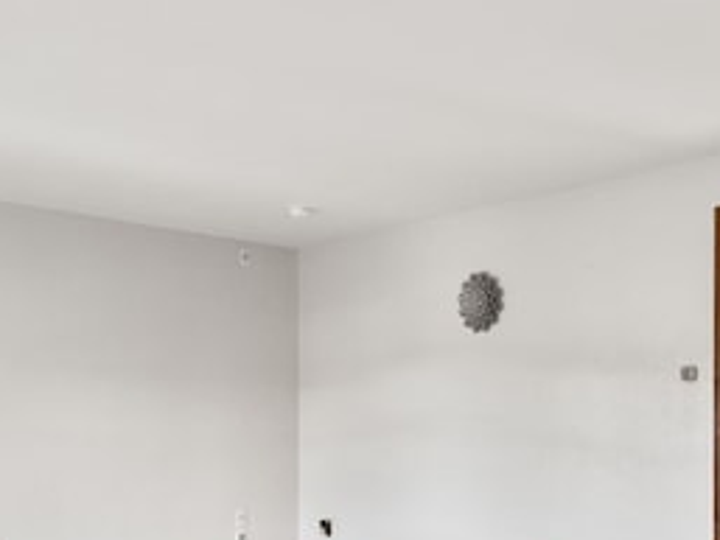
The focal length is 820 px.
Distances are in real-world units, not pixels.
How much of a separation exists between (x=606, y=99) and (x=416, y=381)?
2612 mm

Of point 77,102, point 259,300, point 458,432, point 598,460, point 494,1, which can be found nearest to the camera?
point 494,1

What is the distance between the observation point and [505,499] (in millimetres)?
4486

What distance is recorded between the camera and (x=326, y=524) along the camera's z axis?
5.80 metres

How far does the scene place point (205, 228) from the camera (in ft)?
18.8

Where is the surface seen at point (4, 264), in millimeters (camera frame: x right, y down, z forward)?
(-1990, 4, 5081)

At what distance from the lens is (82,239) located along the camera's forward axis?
5.39 meters

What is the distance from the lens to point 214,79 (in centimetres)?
309

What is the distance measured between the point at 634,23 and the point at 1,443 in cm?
412

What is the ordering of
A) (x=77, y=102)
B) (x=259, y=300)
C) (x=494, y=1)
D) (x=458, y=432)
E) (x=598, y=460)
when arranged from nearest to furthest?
(x=494, y=1)
(x=77, y=102)
(x=598, y=460)
(x=458, y=432)
(x=259, y=300)

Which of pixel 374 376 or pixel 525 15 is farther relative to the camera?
pixel 374 376

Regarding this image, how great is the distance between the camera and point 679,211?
12.5ft

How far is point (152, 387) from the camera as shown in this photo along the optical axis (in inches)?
218

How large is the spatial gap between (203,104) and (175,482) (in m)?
3.07

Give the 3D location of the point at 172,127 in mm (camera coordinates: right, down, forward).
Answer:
(-746, -568, 3642)

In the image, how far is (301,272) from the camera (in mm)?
6345

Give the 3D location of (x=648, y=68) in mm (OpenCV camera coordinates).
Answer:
(985, -677, 2756)

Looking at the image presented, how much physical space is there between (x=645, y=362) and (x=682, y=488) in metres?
0.64

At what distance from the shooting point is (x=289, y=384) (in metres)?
6.20

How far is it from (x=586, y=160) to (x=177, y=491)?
3.47 m

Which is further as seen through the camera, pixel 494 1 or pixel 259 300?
pixel 259 300

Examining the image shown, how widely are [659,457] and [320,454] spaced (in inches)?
112

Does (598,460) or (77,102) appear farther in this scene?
(598,460)
